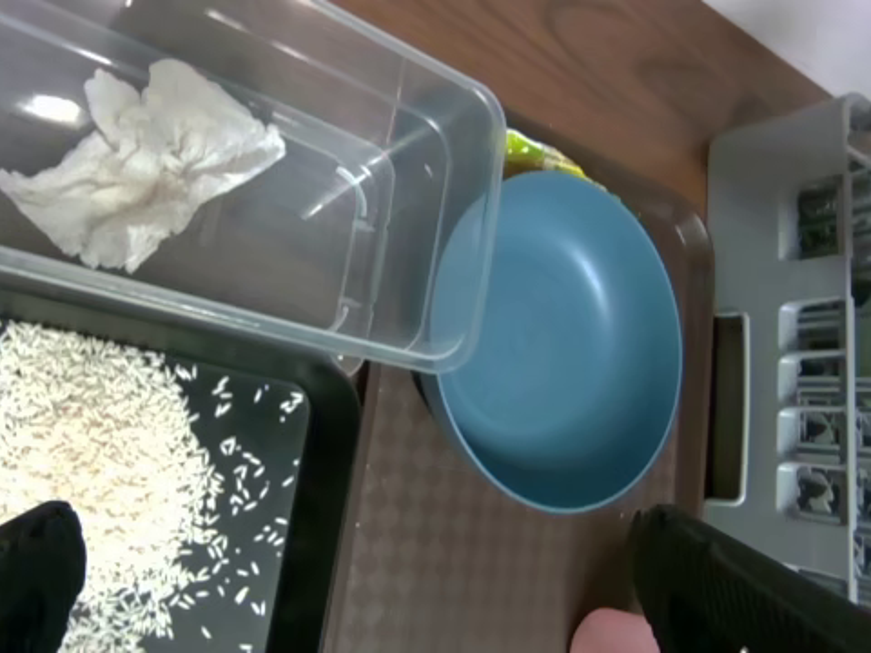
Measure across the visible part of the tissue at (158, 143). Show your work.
Physical size ≈ 10.2 cm
Opposite edges: (56, 246), (216, 86)
Size in the image = √((216 - 56)² + (246 - 86)²) = 226 px
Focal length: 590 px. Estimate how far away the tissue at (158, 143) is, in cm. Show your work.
Depth = focal length · physical size / size in the image = 590 · 10.2 / 226 = 26.6 cm
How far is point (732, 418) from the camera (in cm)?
47.0
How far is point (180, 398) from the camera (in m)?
0.290
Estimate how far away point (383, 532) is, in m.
0.336
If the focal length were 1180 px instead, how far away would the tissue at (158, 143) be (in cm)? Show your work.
Depth = focal length · physical size / size in the image = 1180 · 10.2 / 226 = 53.3 cm
